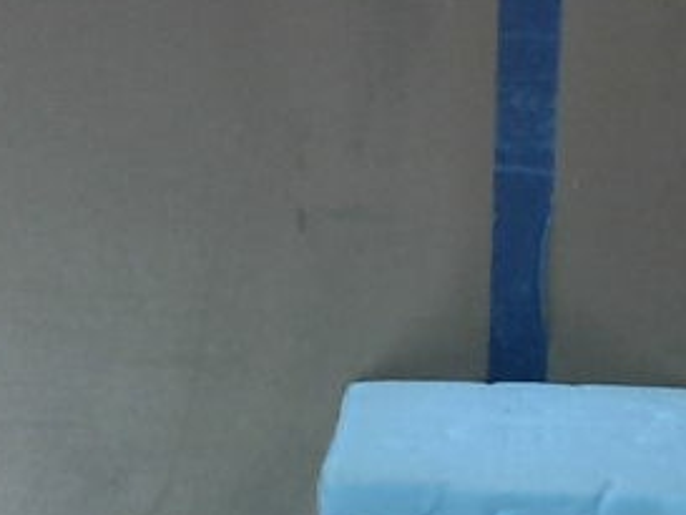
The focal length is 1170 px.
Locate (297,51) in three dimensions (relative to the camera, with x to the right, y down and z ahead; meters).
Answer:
(-0.007, -0.033, 0.193)

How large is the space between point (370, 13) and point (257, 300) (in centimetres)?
5.0

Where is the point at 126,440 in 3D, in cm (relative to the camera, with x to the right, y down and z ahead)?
(-3.7, 3.2, 20.5)

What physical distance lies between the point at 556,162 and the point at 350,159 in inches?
1.32

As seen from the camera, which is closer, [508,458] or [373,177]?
[508,458]

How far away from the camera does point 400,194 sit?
0.194 metres

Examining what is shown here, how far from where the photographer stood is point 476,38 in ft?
0.624

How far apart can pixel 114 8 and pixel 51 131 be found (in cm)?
2.2

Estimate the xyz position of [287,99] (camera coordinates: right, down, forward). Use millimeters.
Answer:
(-9, -25, 194)

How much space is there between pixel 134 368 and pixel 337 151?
0.166 ft

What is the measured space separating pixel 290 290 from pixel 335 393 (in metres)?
0.019

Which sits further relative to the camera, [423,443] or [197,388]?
[197,388]

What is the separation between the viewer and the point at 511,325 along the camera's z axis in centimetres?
19.5

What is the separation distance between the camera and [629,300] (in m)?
0.193

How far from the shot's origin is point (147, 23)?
7.68 inches

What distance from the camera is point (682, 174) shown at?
18.9cm

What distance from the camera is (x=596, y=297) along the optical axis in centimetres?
19.3

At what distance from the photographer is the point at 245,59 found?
0.637ft

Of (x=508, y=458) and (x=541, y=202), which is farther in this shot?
(x=541, y=202)

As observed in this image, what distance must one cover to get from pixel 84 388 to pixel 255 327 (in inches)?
1.24

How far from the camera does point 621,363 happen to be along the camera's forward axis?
0.194m
